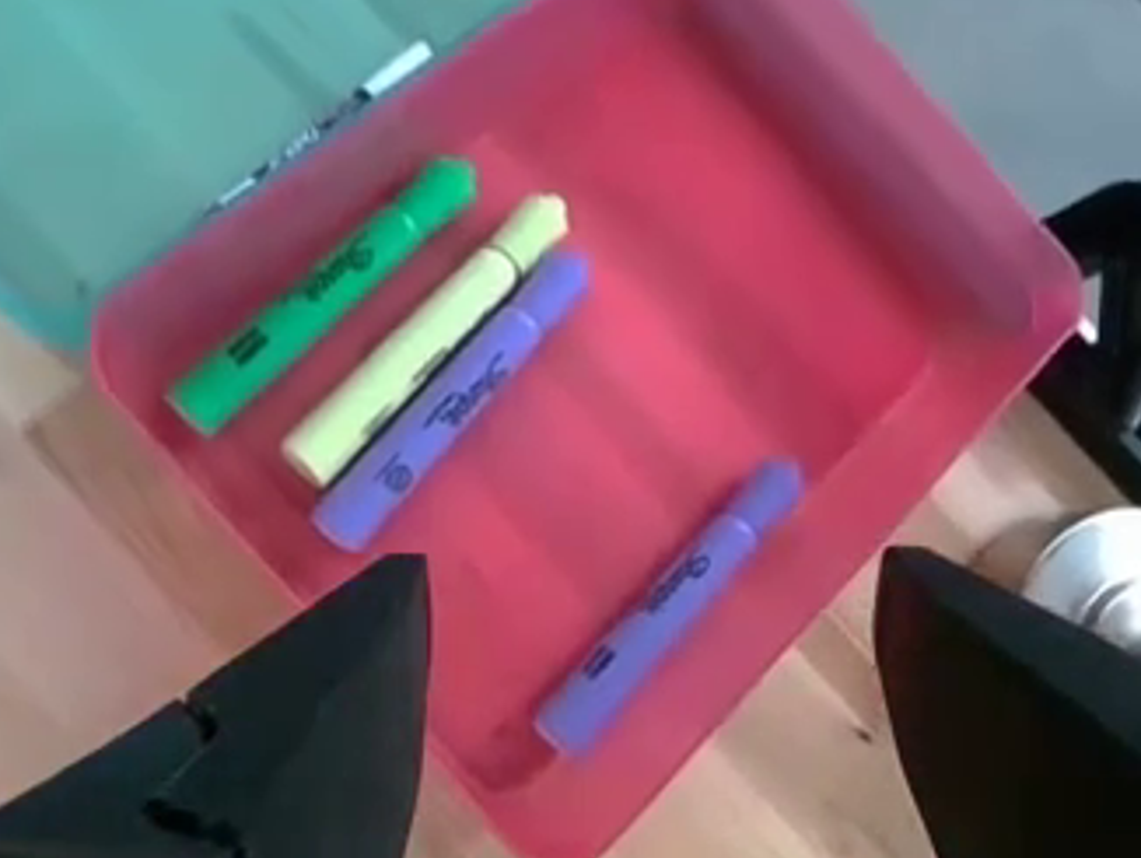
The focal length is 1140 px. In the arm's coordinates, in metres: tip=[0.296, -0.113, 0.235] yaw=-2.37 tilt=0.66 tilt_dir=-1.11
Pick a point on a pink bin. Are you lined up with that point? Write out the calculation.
Pink bin: at (824, 225)
Where the gripper would land if lowered straight down: (398, 674)
Offset right in the picture ~ 0.149 m
Offset up in the picture ~ 0.162 m
Picture right, in the arm's axes = (cos(yaw), sin(yaw)) = (cos(-2.37), sin(-2.37)) = (-0.717, -0.697)
Picture up, in the arm's axes = (-sin(yaw), cos(yaw)) = (0.697, -0.717)
Move = offset right * picture right + offset up * picture up = 0.149 * (-0.717, -0.697) + 0.162 * (0.697, -0.717) = (0.006, -0.220) m
Target = tip + move = (0.296, -0.113) + (0.006, -0.220) = (0.302, -0.333) m
Length of the move = sqrt(0.006**2 + (-0.220)**2) = 0.220 m
Lined up (within 0.02 m)? 0.220 >= 0.02, so no
